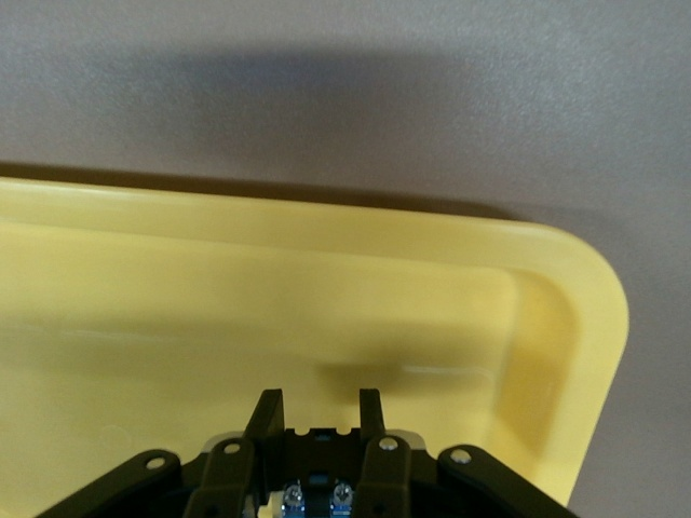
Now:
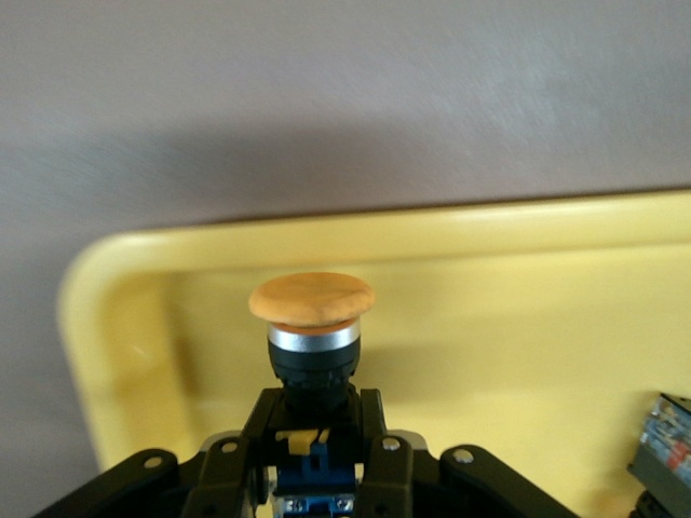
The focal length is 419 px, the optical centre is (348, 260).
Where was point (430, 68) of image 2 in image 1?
[55, 22]
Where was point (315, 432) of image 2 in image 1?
moved
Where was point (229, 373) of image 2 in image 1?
out of view
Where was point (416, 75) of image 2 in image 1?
[42, 27]
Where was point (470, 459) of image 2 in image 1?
on the gripper
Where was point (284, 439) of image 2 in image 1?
moved
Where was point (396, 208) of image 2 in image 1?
[48, 170]
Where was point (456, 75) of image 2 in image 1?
[83, 34]
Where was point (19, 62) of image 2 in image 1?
out of view
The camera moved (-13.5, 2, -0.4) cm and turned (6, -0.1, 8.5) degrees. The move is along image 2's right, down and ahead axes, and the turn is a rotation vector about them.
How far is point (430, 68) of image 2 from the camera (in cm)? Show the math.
Match in image 1: (55, 22)
Lens distortion: small
Without the rotation = (55, 22) rotated by (-6, 0.1, -8.5) degrees = (42, 120)
Shift in x = 42 - 430 = -388 px
Pixels from centre = 42 - 348 = -306 px
Depth = (focal length * move right - pixels from centre * move ahead) / shift = (419 * (-13.5) - (-306) * (-0.4)) / (-388) = (-5656.5 - 122.4) / (-388) = -5778.9 / (-388) = 14.9 cm
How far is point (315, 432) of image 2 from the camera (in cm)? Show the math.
Match in image 1: it moved, so can't triangulate
Estimated depth ≈ 12.3 cm
